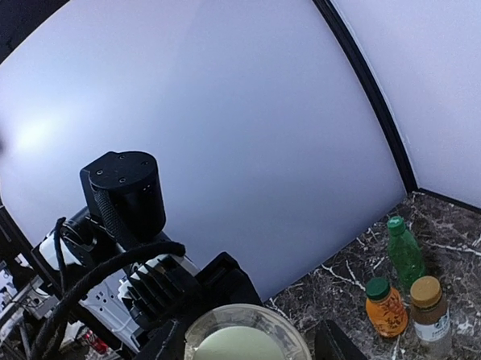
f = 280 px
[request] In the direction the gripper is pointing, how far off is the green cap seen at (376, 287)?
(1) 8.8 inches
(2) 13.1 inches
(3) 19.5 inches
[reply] 1
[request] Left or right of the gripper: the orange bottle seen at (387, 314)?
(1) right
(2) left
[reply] 1
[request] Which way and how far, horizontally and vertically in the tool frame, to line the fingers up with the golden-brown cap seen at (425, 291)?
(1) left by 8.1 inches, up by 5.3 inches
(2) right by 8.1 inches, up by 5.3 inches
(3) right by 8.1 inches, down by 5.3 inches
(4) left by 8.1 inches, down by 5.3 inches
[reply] 3
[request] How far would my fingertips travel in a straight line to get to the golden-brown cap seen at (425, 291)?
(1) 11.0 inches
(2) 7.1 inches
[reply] 1
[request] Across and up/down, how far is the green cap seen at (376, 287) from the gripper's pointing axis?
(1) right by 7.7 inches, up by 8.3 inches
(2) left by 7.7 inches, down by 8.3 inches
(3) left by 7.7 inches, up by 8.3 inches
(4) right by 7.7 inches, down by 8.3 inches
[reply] 4
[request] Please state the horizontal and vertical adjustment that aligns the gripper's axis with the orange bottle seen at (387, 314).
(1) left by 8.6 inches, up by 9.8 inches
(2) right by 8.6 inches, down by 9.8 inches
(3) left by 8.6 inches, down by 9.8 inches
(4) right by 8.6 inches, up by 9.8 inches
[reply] 2
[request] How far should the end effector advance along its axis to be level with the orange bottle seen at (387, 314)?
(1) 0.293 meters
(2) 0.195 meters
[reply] 2
